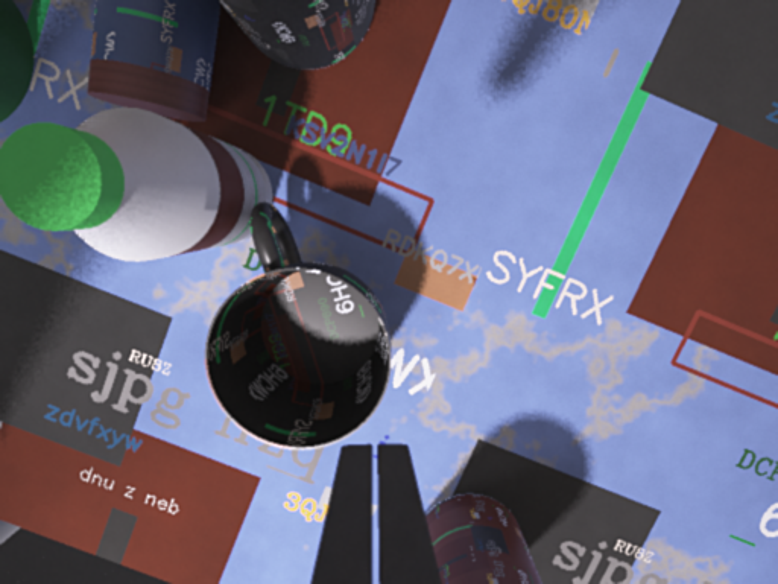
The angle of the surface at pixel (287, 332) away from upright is 90 deg.
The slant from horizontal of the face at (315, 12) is 90 deg.
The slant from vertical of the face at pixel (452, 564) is 0 deg.
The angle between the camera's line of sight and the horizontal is 81 deg.
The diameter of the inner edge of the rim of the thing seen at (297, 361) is 8 centimeters.
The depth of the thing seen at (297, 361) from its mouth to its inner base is 7 centimeters.
